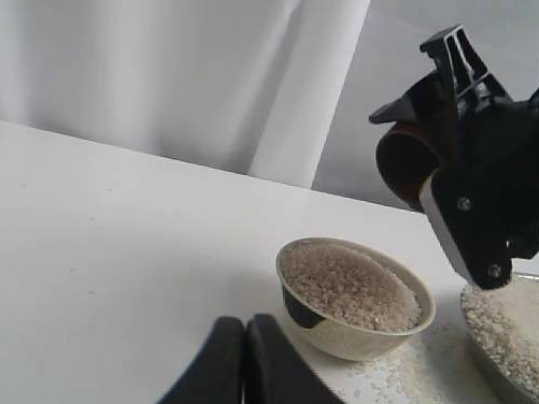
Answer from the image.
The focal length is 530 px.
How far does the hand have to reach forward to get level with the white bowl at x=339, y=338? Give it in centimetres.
22.4 centimetres.
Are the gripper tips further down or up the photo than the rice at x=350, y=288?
Down.
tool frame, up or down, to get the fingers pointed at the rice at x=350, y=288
Down.
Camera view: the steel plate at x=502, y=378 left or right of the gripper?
Right.
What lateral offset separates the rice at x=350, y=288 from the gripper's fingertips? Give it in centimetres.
Right 8.8 centimetres.
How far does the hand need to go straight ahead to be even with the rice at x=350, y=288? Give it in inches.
11.4 inches.
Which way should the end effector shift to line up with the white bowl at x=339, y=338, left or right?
Right.
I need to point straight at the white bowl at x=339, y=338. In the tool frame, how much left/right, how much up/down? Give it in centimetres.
Right 6.8 centimetres and down 12.9 centimetres.
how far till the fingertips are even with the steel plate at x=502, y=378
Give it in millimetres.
224 millimetres.
